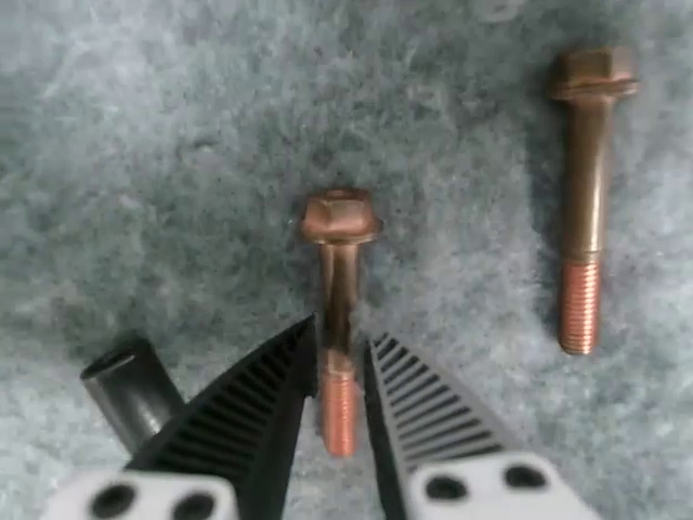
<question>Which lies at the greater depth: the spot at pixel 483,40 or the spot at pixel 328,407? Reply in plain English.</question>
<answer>Farther: the spot at pixel 328,407</answer>
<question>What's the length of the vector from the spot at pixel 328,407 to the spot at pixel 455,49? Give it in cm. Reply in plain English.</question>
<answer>About 9.1cm.</answer>
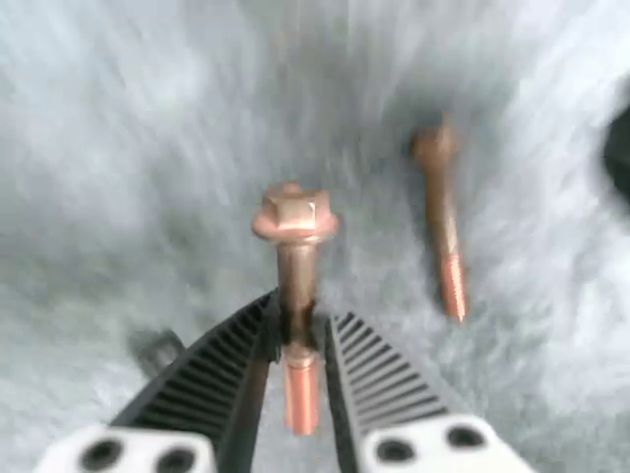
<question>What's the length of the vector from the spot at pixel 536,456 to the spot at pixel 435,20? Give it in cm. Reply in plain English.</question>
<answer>About 17.7cm.</answer>
